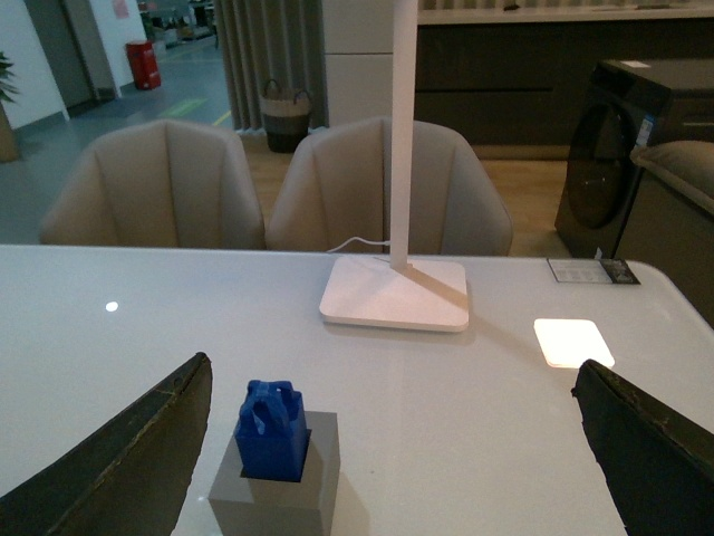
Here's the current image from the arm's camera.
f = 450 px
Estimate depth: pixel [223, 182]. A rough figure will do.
~37 inches
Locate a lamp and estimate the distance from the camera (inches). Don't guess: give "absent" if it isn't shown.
[396, 293], 27 inches
